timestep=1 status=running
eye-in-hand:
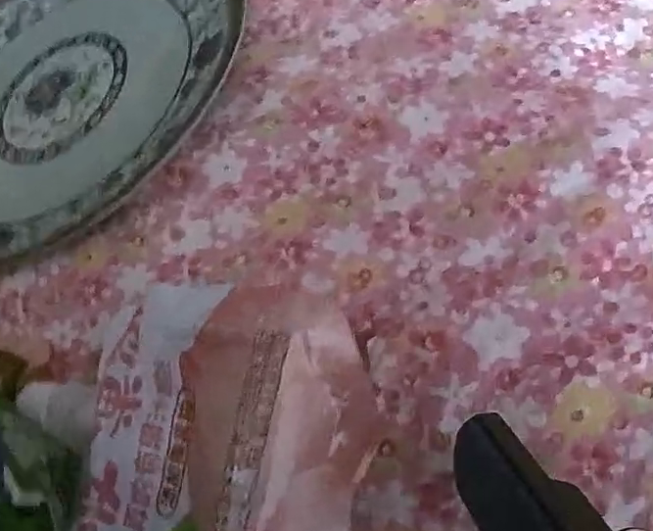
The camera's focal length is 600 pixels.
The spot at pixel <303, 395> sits 10.8 cm from the camera.
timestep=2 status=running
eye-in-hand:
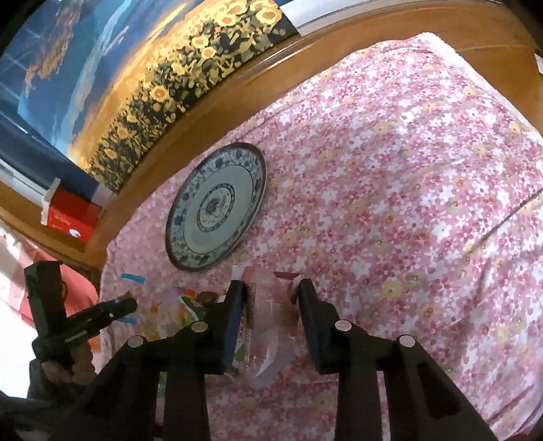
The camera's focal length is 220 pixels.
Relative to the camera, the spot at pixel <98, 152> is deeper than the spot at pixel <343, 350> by 25.7 cm.
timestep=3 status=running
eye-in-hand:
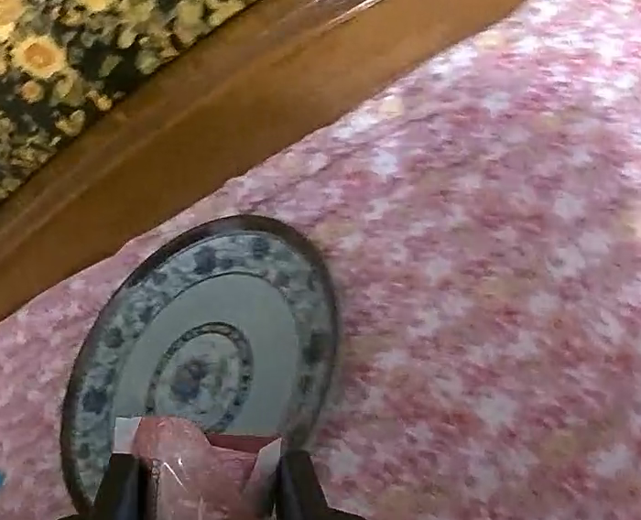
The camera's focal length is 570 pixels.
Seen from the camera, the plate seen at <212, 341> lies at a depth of 28.1 cm.
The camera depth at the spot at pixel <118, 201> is 32.0 cm.
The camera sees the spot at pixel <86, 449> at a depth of 27.5 cm.
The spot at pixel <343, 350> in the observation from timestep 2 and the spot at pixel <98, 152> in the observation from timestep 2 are 50.1 cm apart.
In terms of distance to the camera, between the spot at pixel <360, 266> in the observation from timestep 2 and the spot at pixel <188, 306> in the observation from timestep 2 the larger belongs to the spot at pixel <188, 306> in the observation from timestep 2.
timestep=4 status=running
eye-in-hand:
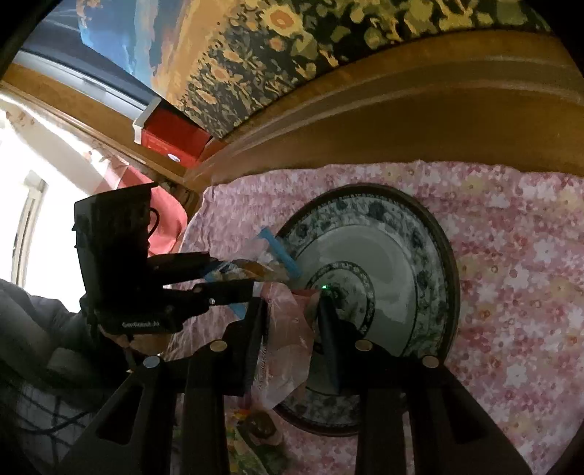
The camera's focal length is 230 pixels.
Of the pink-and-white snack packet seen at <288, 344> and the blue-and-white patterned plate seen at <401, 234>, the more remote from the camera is the blue-and-white patterned plate.
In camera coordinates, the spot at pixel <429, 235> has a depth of 10.9 cm.
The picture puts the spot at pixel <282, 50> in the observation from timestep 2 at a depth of 21.1 cm.
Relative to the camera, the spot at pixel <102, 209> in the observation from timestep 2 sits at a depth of 52.2 cm.
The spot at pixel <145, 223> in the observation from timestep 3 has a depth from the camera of 33.3 cm.
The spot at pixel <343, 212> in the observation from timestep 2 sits 16.1 cm from the camera.
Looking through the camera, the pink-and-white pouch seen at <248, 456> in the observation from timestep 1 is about 10.4 cm away.
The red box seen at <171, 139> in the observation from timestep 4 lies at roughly 49.0 cm from the camera.
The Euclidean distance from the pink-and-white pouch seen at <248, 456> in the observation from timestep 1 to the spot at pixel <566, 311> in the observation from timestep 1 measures 8.0 cm.
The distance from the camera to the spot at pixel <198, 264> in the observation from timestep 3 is 31.3 cm.
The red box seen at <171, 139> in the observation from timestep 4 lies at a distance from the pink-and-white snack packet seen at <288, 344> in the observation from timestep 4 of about 60.4 cm.
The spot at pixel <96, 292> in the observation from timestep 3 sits 34.4 cm from the camera.
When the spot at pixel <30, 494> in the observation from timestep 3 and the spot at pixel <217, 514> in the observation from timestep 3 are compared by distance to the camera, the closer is the spot at pixel <217, 514> in the observation from timestep 3.
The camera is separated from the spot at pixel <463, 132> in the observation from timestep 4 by 7.9 cm.
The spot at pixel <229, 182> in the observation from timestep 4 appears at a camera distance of 39.9 cm.
